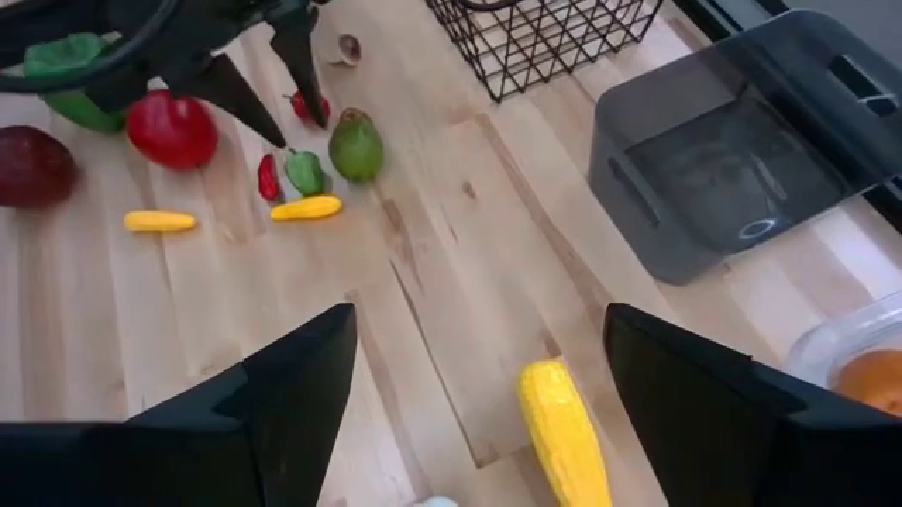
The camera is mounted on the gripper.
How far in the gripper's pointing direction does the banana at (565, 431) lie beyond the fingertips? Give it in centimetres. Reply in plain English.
To be level with the banana at (565, 431), the gripper must still advance 12.7 centimetres.
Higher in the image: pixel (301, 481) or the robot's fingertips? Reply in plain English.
In the image, the robot's fingertips appear higher than pixel (301, 481).
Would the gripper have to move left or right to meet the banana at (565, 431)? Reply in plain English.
With respect to the fingers, the banana at (565, 431) is located on the right.
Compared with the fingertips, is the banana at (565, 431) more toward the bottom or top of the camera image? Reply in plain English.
The banana at (565, 431) is nearer the bottom of the camera image than the fingertips.
